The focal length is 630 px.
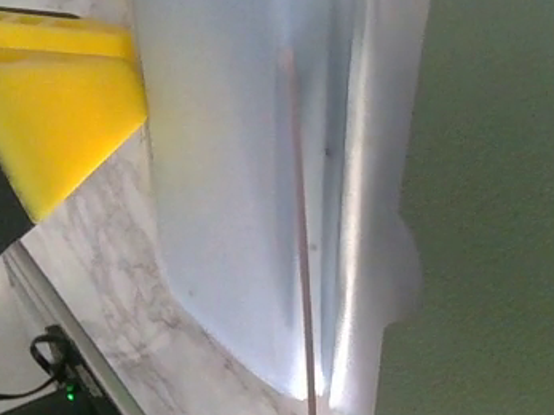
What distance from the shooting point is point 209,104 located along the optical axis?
0.128 metres

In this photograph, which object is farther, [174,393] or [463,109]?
[174,393]

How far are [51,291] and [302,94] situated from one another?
1.412ft

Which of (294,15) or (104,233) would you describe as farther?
(104,233)

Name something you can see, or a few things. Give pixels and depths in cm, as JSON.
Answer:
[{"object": "pale credit card", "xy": [307, 331], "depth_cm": 11.7}, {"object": "sleeves", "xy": [230, 139], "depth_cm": 12.6}]

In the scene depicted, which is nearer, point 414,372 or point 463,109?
point 463,109

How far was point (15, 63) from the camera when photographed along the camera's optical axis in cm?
14.0

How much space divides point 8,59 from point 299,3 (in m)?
0.074

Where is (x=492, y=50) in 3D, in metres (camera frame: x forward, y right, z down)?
(0.080, 0.027, -0.020)

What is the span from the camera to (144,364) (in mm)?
305

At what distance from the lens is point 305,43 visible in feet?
0.344

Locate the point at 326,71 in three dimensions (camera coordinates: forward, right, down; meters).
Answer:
(0.106, 0.008, -0.023)

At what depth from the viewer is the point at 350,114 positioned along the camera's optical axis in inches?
4.24

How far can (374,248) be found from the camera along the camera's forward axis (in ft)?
0.359

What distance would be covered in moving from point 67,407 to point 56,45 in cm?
32.7

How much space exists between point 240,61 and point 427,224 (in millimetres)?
46

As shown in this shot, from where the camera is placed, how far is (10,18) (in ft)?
0.600

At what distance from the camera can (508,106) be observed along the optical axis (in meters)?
0.080
